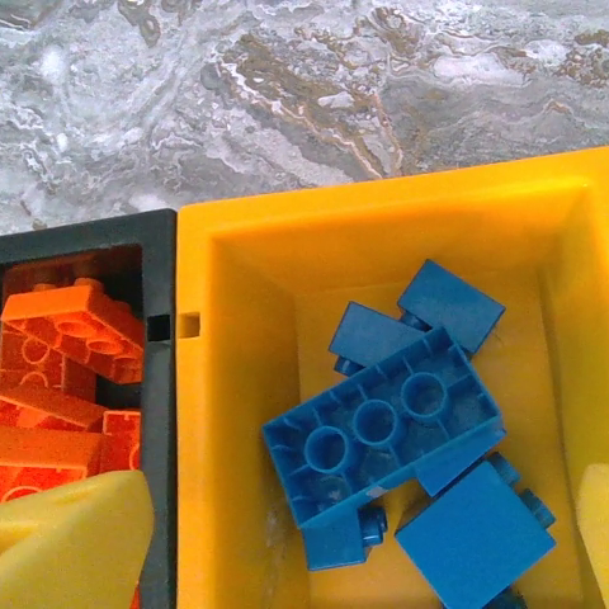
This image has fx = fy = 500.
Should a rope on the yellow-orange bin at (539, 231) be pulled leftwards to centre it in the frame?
yes

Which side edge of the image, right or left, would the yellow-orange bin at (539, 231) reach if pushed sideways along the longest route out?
left

